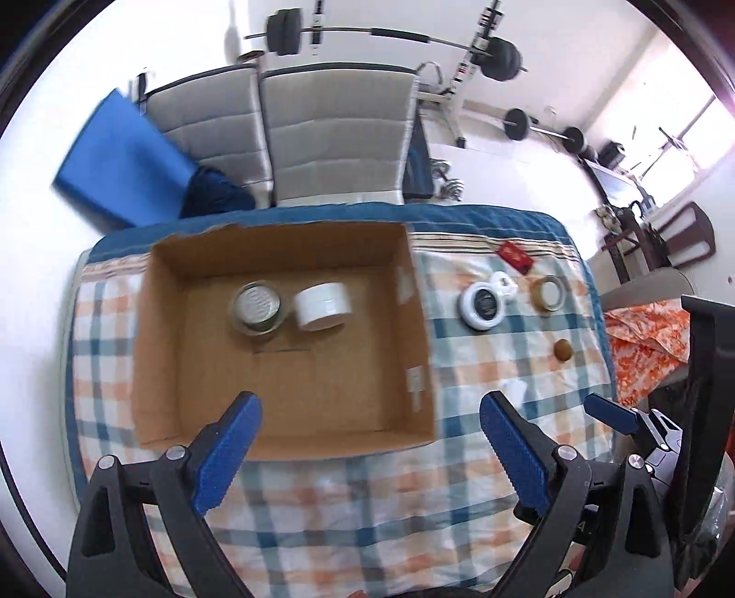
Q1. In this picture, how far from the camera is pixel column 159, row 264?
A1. 30.0 cm

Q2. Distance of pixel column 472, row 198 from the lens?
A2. 145.4 cm

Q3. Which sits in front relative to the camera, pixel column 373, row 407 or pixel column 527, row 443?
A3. pixel column 527, row 443

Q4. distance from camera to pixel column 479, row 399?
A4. 38.5 cm

